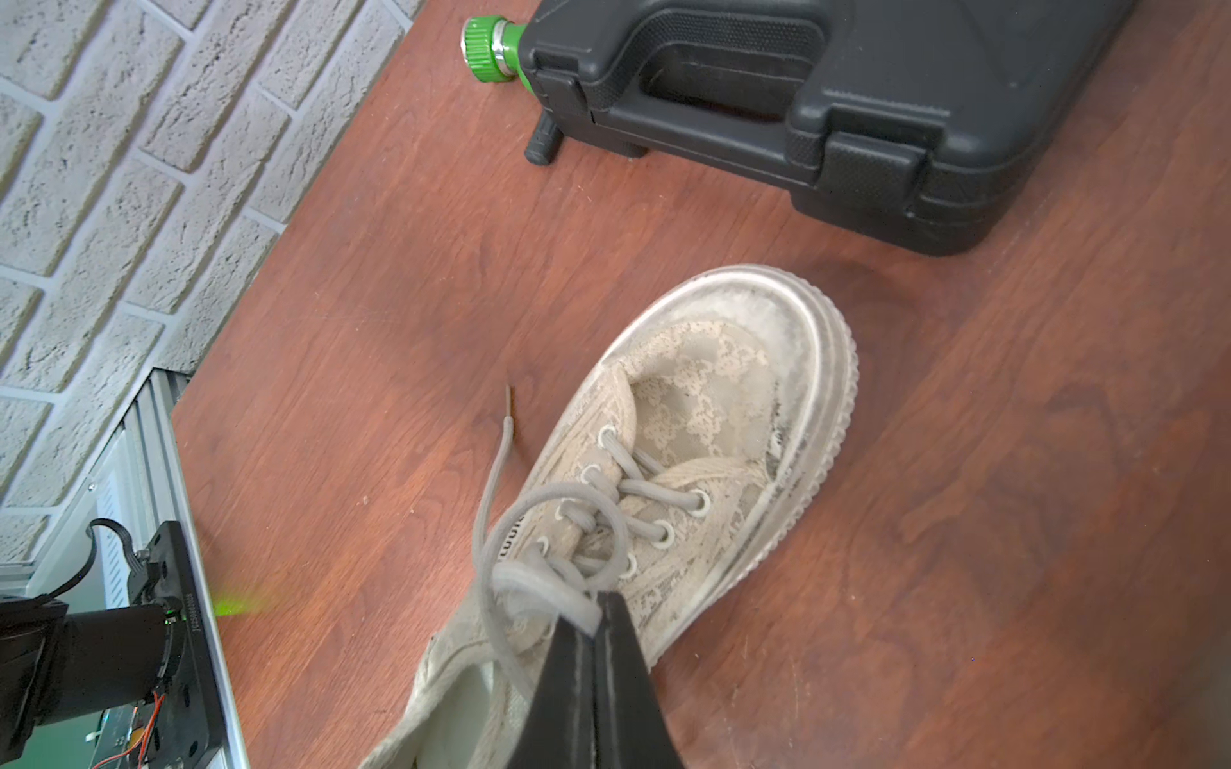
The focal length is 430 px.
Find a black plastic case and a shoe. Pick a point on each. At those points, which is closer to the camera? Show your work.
Black plastic case: pixel (891, 107), depth ≈ 13.1 cm
Shoe: pixel (686, 460), depth ≈ 15.9 cm
Comparison: 13.1 < 15.9
Closer: black plastic case
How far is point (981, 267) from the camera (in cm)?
16.2
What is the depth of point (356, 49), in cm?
47.4
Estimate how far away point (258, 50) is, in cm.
42.5
